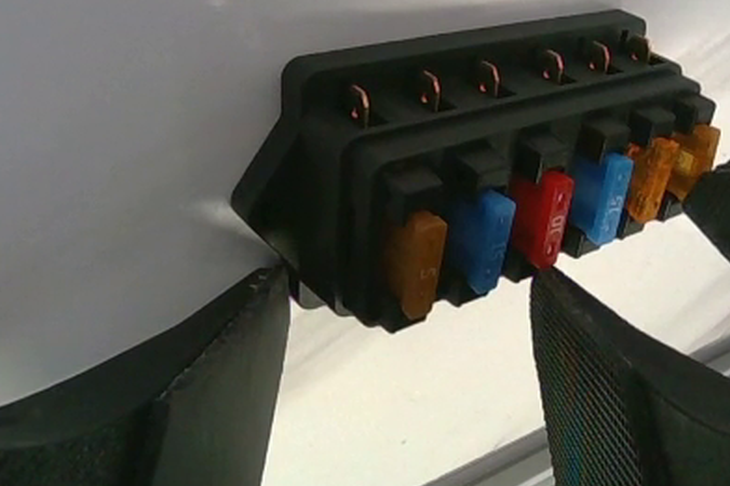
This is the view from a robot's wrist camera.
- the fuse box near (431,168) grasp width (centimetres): 5
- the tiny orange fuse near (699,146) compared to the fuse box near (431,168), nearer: fuse box
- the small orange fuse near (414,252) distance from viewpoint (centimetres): 12
